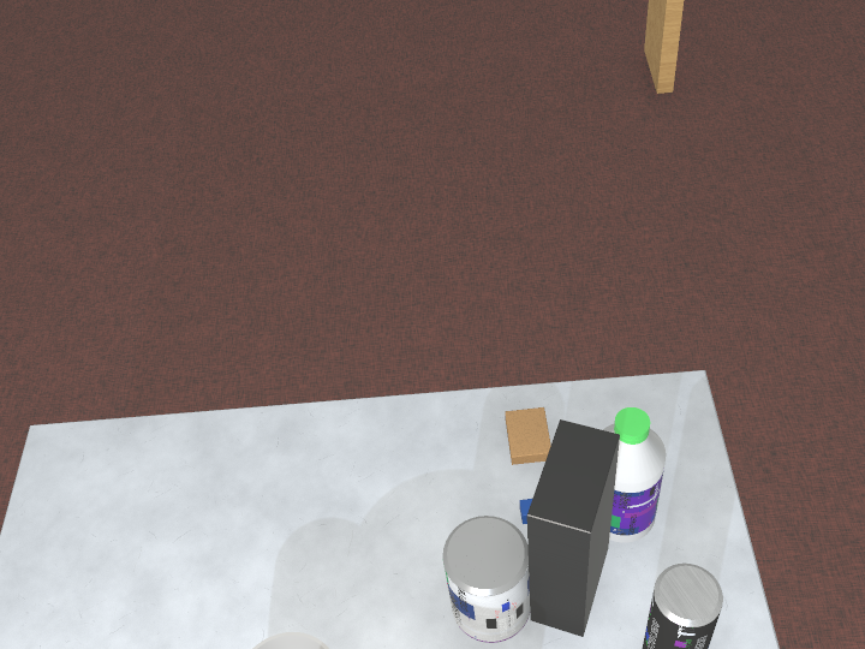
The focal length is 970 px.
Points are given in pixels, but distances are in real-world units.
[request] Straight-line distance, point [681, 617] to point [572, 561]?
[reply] 9 centimeters
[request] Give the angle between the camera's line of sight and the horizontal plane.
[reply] 50 degrees
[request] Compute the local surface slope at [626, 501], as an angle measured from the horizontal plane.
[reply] 90 degrees
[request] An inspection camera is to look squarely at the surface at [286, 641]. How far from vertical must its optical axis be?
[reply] 87 degrees
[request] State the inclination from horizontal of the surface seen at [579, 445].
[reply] 0 degrees
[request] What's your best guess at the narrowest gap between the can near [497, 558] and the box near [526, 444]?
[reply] 12 centimeters
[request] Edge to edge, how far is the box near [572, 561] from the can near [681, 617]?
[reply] 5 centimeters
